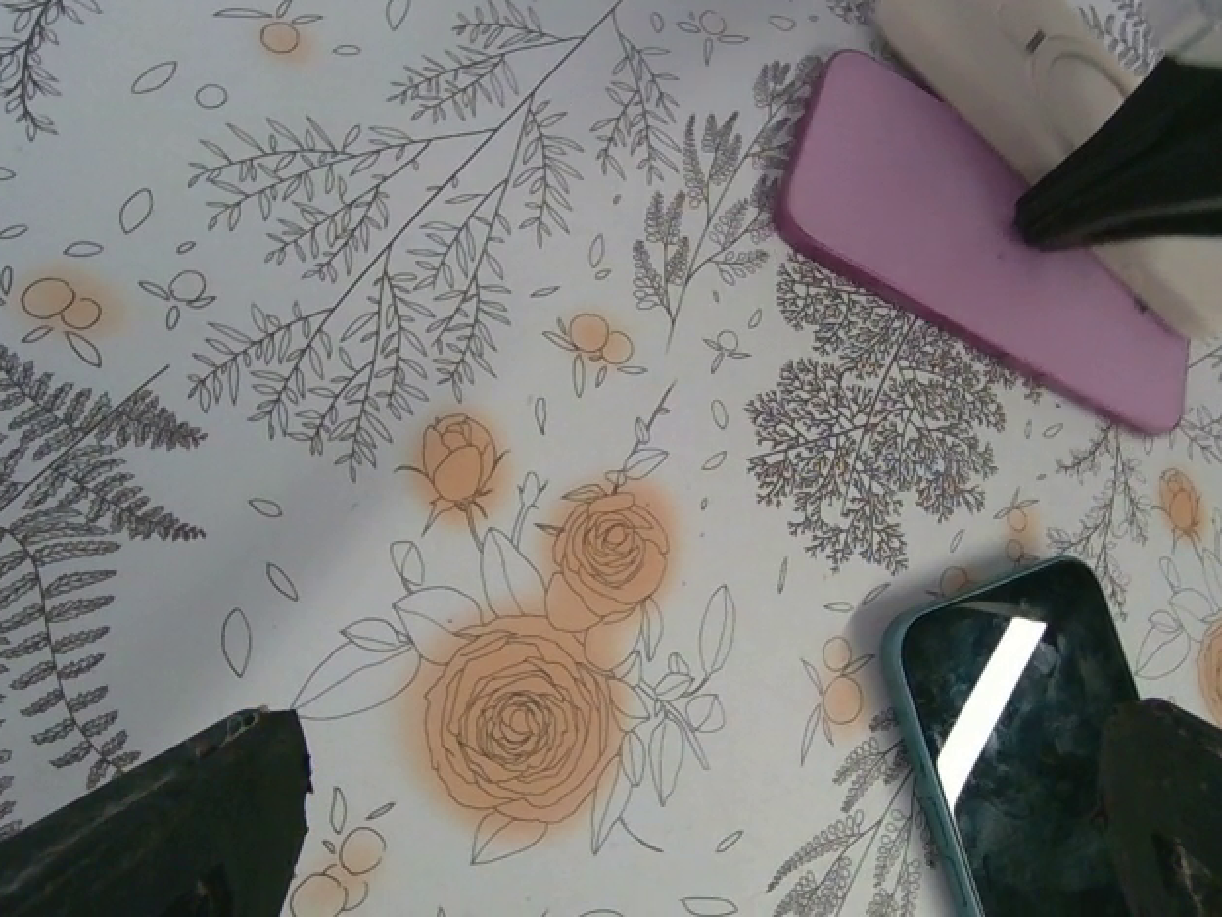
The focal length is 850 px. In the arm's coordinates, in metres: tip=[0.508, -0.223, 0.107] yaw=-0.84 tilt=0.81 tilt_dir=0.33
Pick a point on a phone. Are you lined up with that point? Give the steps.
Phone: pixel (1025, 712)
Spot straight below the gripper: (536, 729)
Offset right in the image ≈ 0.122 m
Offset up in the image ≈ 0.001 m
Image right, in the arm's axes = (cos(yaw), sin(yaw)) = (cos(-0.84), sin(-0.84)) = (0.667, -0.745)
Image up, in the arm's axes = (-sin(yaw), cos(yaw)) = (0.745, 0.667)
Move = offset right × image right + offset up × image up = 0.122 × (0.667, -0.745) + 0.001 × (0.745, 0.667) = (0.082, -0.090) m
New position = tip + move = (0.508, -0.223) + (0.082, -0.090) = (0.590, -0.313) m
Length of the move = √(0.082² + (-0.090)²) = 0.122 m
Lined up (within 0.02 m)? 0.122 ≥ 0.02, so no
